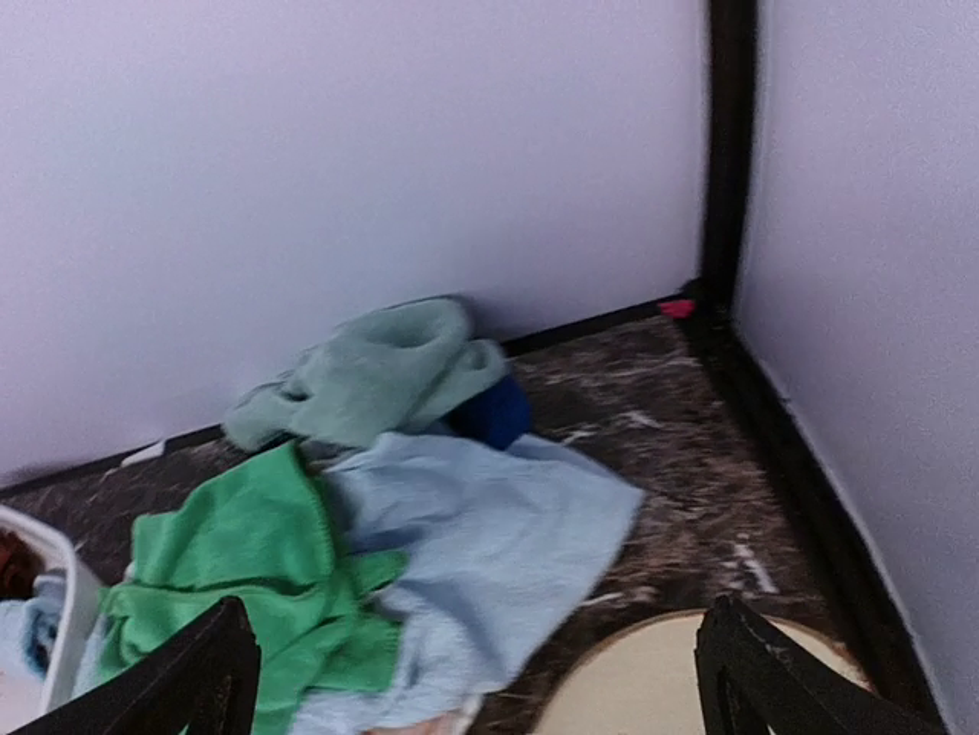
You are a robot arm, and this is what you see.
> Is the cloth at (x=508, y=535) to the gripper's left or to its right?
It's right for the cloth at (x=508, y=535).
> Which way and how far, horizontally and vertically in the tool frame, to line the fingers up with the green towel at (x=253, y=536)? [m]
Move 0.121 meters to the left and 0.104 meters down.
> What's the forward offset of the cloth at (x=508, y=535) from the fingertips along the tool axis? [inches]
Around 6.6 inches forward.
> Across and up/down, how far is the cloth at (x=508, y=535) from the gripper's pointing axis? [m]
In the gripper's own frame, pointing the fingers straight at the cloth at (x=508, y=535) calls for a shift of 0.019 meters to the right and 0.132 meters down.
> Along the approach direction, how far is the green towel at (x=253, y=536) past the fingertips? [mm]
I'd say 129 millimeters.
